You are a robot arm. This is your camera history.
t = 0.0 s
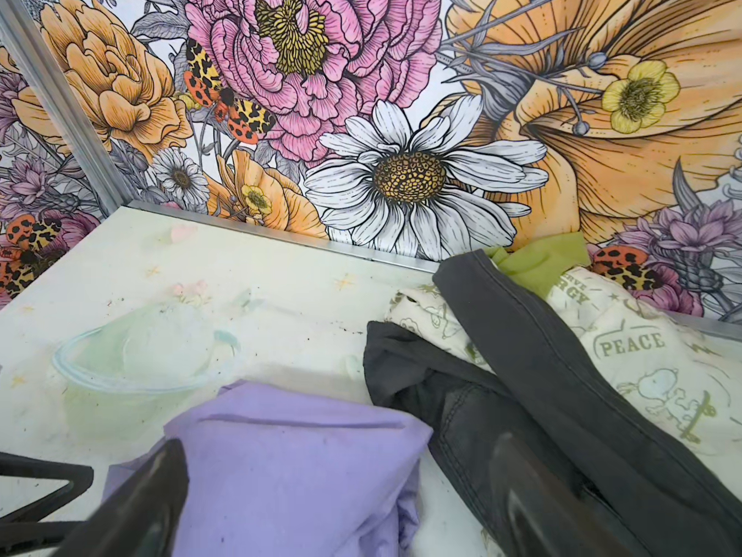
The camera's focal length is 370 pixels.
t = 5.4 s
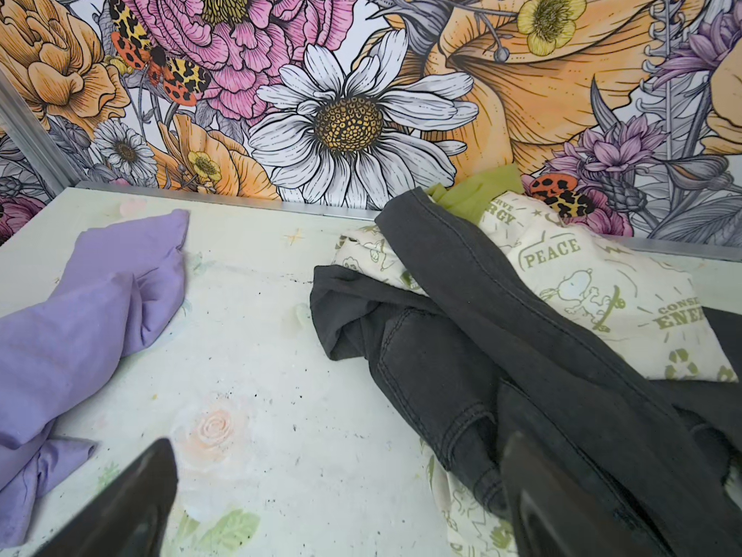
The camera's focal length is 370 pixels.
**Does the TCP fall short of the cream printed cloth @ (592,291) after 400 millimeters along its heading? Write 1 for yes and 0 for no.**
0

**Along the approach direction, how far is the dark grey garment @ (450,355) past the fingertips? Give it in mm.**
167 millimeters

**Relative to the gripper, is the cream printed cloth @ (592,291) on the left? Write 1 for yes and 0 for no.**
0

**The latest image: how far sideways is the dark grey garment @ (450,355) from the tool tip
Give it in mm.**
93 millimeters to the right

